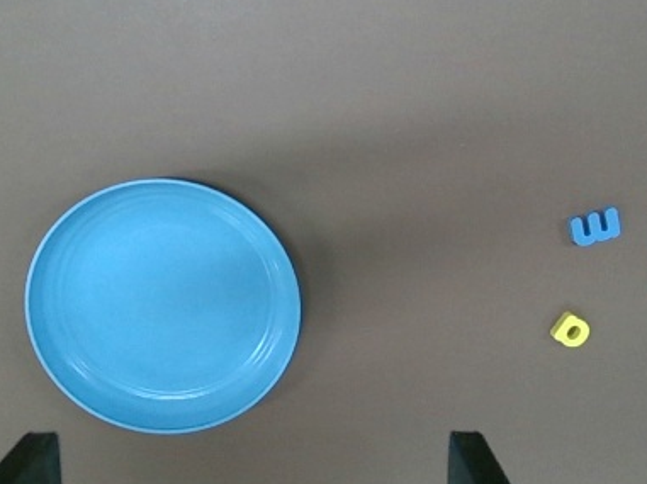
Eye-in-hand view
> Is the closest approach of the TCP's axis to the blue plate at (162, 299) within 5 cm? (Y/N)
N.
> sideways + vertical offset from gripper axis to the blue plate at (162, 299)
92 mm to the left and 43 mm down.
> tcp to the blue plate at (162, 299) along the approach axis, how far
327 mm.
